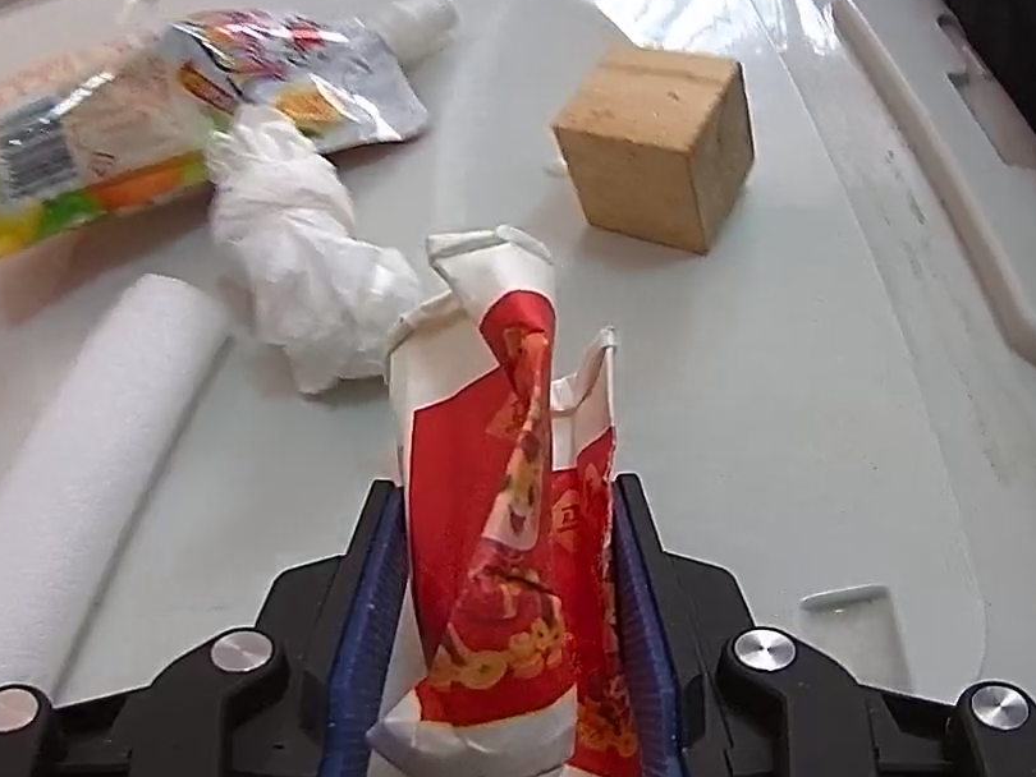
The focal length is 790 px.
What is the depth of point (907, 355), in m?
0.164
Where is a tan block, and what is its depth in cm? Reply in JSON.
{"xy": [659, 143], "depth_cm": 16.5}
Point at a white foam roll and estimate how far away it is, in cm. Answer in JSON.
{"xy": [67, 502], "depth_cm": 14.4}
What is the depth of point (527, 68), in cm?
24.6
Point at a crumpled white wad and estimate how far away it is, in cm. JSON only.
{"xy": [310, 261], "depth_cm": 16.3}
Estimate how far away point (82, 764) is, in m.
0.061
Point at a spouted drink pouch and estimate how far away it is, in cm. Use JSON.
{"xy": [347, 73], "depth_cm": 23.0}
